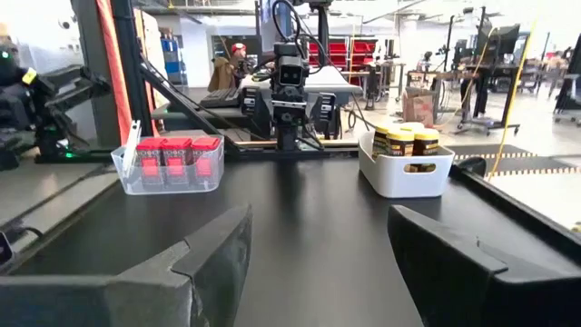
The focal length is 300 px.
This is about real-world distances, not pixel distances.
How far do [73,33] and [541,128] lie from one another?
217.23 inches

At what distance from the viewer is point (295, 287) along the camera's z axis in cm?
35.1

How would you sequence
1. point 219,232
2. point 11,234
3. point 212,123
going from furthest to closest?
point 212,123
point 11,234
point 219,232

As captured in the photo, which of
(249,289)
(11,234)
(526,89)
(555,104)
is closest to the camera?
(249,289)

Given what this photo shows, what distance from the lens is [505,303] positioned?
56 millimetres

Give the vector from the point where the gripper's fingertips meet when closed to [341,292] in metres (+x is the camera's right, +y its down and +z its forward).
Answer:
(0.045, 0.130, 0.232)

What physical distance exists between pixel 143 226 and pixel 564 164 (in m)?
3.684

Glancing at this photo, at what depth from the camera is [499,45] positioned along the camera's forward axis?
12.041 ft

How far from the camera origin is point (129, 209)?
529 millimetres

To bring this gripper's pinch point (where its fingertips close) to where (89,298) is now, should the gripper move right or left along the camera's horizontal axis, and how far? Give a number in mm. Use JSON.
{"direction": "left", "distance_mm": 35}

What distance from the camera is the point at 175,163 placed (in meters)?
0.586

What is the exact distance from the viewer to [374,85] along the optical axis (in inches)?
171.55

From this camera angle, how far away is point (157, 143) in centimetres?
58.4

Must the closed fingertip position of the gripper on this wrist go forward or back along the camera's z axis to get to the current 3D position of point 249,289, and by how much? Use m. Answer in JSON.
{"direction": "forward", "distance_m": 0.239}

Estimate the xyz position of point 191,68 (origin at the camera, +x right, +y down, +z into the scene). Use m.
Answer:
(-1.424, -1.331, 4.048)

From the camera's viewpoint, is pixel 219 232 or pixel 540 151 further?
pixel 540 151

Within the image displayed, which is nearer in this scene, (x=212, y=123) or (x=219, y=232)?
(x=219, y=232)

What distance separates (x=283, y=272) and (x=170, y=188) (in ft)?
1.078

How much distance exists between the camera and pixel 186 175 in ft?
1.892

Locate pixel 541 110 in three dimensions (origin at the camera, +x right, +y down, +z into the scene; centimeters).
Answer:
(397.4, -88.0, 468.6)

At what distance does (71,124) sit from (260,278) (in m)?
0.701

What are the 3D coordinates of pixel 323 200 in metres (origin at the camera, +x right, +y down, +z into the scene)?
(0.055, 0.066, 0.558)

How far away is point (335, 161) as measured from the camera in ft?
2.487

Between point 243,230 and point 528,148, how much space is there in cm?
401.3

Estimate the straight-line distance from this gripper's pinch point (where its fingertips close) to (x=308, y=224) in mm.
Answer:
378

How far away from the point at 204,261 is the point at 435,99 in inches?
151.88

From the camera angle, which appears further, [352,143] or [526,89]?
[526,89]
